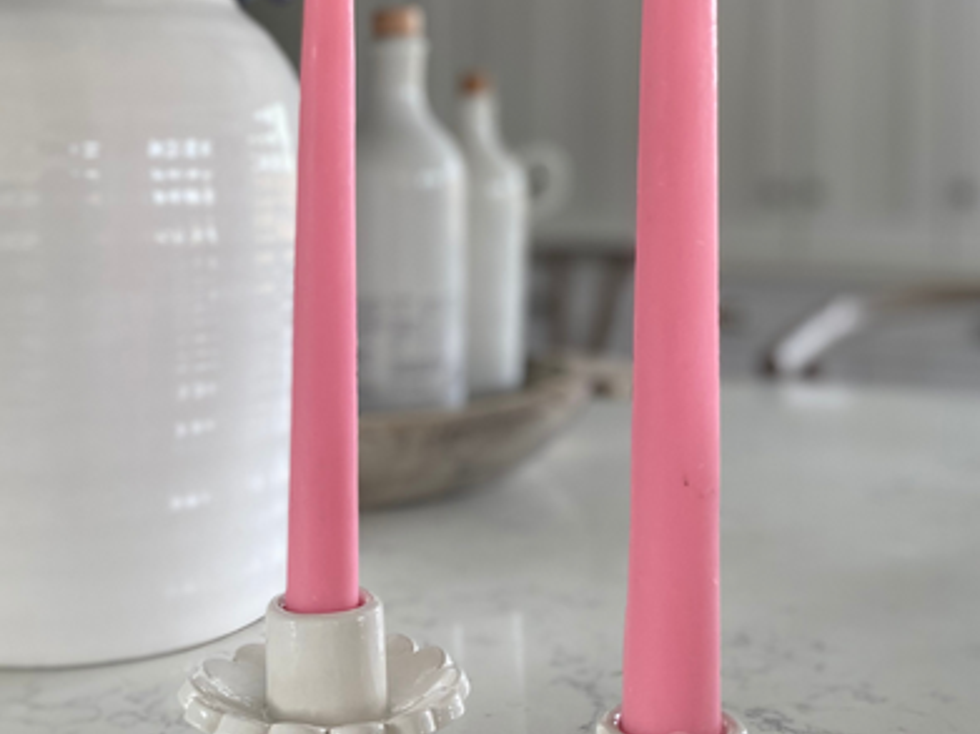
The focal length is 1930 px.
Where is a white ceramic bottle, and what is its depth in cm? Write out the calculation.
Pixel: (407, 234)
Opposite edges: (402, 8), (417, 404)
Apparent size = √((417 - 402)² + (404 - 8)²) = 396 px
Actual size ≈ 22.7 cm
Depth = focal length · actual size / apparent size = 1930 · 22.7 / 396 = 110.6 cm
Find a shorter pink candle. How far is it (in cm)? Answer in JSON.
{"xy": [327, 286], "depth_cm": 57.9}
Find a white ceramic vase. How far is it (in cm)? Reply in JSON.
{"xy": [58, 281], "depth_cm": 72.6}
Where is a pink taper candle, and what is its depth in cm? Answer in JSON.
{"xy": [675, 311], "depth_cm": 49.6}
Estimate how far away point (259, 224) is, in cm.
76.2
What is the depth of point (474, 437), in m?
1.009
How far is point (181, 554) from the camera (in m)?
0.763
